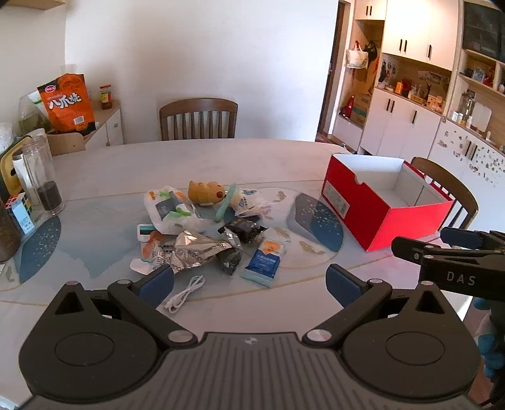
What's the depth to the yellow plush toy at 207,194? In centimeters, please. 45.9 centimeters
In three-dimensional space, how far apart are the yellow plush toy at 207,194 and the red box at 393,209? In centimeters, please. 34.8 centimeters
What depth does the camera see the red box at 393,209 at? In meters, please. 0.358 meters
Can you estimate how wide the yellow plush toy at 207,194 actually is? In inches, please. 1.8 inches
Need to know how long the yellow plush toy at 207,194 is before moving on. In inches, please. 2.9 inches
